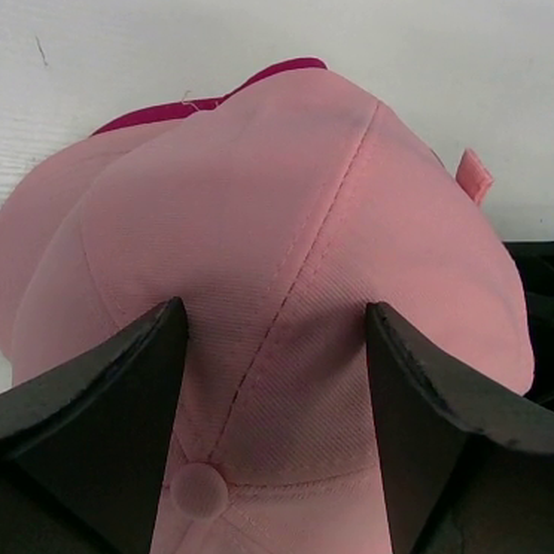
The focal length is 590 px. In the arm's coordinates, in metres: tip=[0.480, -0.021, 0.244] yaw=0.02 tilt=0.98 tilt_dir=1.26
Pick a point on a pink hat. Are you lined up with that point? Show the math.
Pink hat: at (286, 207)
Where the gripper would land, going straight down: (278, 310)
Offset right in the picture ≈ 0.001 m
Offset up in the picture ≈ 0.026 m
Picture right, in the arm's axes = (cos(yaw), sin(yaw)) = (cos(0.02), sin(0.02)) = (1.000, 0.020)
Picture up, in the arm's axes = (-sin(yaw), cos(yaw)) = (-0.020, 1.000)
Move = offset right · picture right + offset up · picture up = 0.001 · (1.000, 0.020) + 0.026 · (-0.020, 1.000) = (0.000, 0.026) m
New position = tip + move = (0.480, -0.021) + (0.000, 0.026) = (0.480, 0.005) m
Distance to move = √(0.000² + 0.026²) = 0.026 m
Lined up (within 0.02 m)? 0.026 ≥ 0.02, so no
